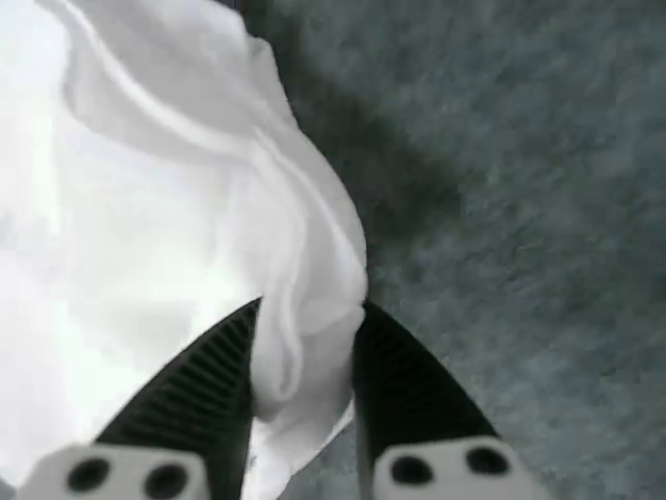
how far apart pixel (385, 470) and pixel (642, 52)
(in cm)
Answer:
around 11.0 centimetres
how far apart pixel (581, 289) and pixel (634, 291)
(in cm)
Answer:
around 1.4 centimetres
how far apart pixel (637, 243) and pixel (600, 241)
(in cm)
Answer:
around 0.9 centimetres
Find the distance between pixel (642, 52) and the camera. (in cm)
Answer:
around 11.1 centimetres
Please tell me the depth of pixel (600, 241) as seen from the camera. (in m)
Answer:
around 0.128 metres
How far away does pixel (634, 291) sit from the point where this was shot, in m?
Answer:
around 0.131 metres
